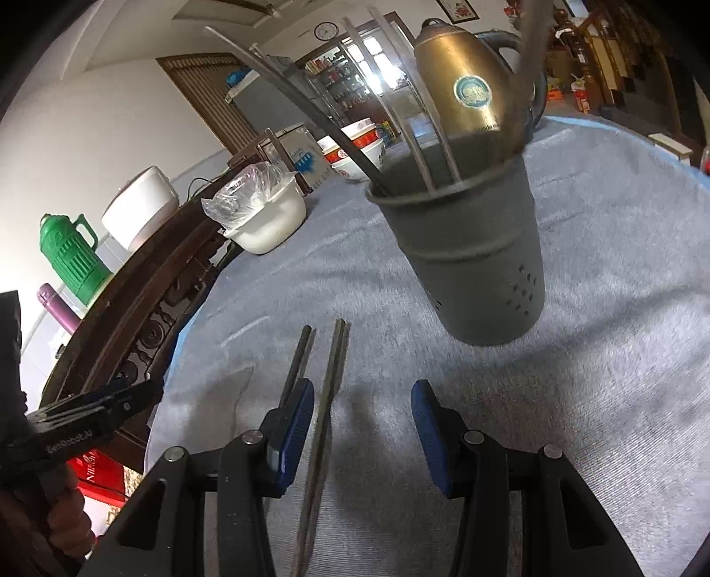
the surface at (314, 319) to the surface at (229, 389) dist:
11.8 centimeters
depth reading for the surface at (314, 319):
25.5 centimeters
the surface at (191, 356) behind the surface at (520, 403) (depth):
26.3 centimeters
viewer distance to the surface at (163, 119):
135.3 centimeters
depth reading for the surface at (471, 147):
12.1 centimeters
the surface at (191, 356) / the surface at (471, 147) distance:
44.9 centimeters
